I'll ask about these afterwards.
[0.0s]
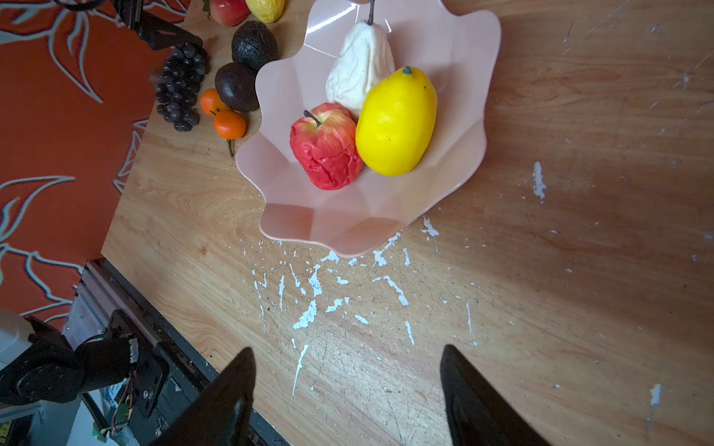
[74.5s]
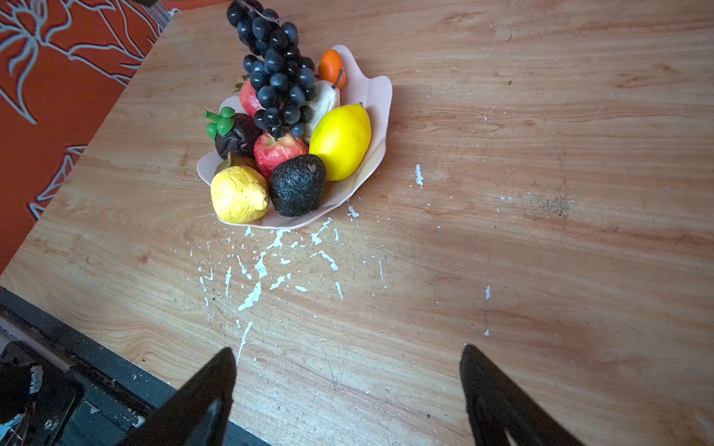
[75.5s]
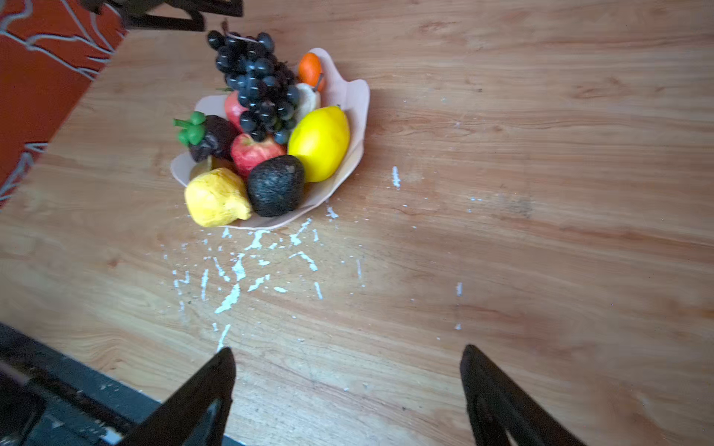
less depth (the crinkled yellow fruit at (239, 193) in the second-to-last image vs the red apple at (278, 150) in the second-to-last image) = the crinkled yellow fruit
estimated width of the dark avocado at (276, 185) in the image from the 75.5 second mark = 0.058 meters
